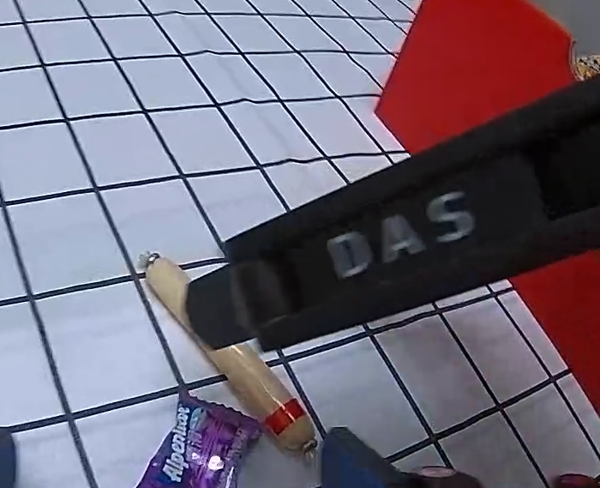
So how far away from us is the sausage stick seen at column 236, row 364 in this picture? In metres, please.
0.204
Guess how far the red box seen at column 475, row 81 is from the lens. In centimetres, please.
29.2
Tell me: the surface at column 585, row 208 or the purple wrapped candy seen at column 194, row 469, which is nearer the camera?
surface at column 585, row 208
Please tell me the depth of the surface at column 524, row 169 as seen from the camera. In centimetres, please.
8.3
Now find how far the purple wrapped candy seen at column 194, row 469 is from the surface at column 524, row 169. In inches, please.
5.2
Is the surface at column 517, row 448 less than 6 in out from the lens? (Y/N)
N
